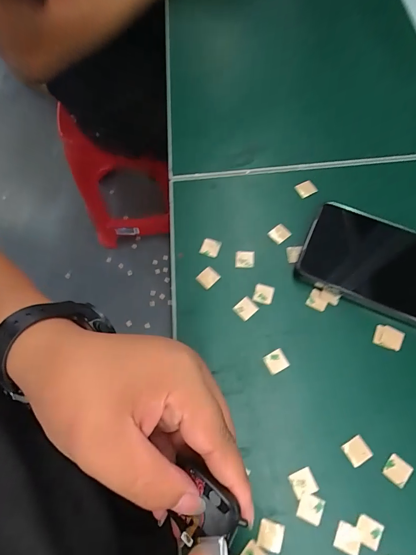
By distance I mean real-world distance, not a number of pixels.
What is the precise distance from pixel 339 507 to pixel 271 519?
1.84 inches

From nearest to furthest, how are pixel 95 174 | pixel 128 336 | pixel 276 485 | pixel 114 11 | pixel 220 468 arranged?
pixel 220 468 → pixel 128 336 → pixel 276 485 → pixel 114 11 → pixel 95 174

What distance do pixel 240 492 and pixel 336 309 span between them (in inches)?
6.37

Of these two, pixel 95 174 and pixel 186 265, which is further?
pixel 95 174

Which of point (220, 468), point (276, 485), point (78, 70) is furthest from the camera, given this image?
point (78, 70)

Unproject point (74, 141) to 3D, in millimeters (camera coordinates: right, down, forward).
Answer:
(-308, -316, 756)

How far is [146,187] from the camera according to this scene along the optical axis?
44.96 inches

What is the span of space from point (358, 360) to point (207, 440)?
15.1 centimetres

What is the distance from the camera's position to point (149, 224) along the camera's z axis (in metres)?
1.00

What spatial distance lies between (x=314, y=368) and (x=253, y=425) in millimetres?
64

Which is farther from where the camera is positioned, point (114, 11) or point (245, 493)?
point (114, 11)

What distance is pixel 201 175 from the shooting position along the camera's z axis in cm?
32.8

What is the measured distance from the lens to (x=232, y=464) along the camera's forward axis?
6.58 inches

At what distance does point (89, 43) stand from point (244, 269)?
0.41m

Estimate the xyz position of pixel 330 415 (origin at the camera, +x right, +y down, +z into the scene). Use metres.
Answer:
(0.091, 0.103, 0.243)

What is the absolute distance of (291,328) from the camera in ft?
0.88

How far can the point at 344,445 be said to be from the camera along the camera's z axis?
235 millimetres

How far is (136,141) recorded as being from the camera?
2.227 ft

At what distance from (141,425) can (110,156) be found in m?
0.72

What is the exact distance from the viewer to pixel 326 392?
249 mm

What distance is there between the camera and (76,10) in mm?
452

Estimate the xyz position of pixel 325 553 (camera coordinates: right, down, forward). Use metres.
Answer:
(0.076, 0.180, 0.213)

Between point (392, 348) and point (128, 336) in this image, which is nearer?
point (128, 336)
